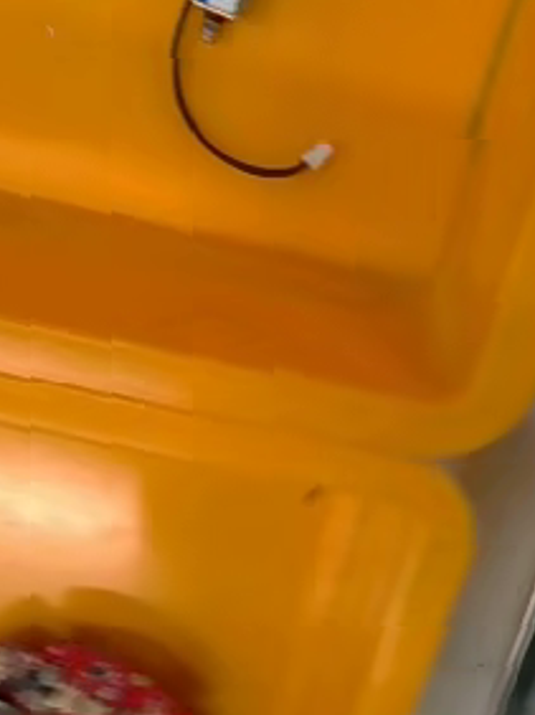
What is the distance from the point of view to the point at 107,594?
1.203 ft

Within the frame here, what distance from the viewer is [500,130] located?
0.846ft

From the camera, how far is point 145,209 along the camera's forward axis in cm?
29.5

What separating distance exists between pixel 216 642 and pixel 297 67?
0.212m

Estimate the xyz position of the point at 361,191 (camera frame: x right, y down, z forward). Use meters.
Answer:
(0.027, -0.048, 0.286)

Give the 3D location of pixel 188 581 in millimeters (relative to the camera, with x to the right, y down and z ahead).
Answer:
(-27, 78, 361)

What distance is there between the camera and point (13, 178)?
295 mm

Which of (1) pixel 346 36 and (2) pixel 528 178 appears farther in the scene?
(1) pixel 346 36

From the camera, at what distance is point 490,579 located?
352 mm

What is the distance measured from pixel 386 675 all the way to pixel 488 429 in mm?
85

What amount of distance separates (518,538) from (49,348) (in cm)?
18.1

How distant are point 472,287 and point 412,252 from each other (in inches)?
1.65

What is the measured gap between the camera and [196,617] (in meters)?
0.369

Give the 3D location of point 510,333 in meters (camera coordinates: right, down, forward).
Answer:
(0.058, -0.006, 0.231)

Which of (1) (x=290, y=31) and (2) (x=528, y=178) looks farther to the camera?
(1) (x=290, y=31)

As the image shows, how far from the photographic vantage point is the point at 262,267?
0.960 feet

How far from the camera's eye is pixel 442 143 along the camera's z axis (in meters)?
0.276

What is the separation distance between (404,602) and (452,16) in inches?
6.27

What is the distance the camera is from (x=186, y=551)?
355 mm

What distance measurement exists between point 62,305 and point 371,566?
124 millimetres
